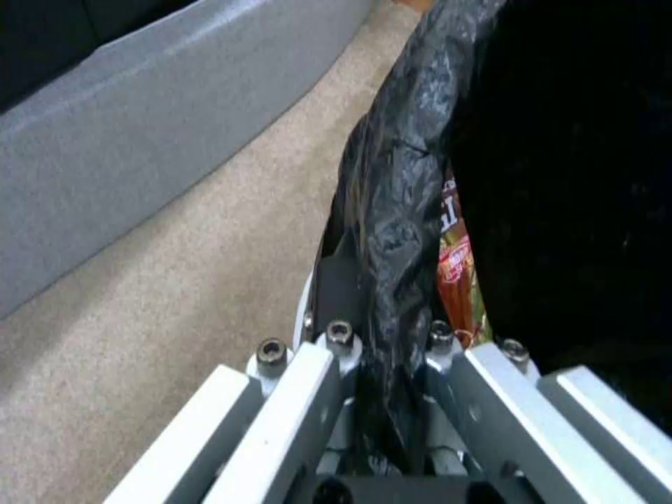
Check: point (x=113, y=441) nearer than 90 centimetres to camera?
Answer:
yes
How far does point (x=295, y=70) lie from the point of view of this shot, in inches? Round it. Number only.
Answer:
24
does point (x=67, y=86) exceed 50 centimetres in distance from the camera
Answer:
no
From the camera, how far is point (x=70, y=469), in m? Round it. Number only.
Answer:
0.37
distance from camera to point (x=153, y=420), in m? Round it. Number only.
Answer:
0.40
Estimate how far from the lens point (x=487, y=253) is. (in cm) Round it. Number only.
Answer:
24
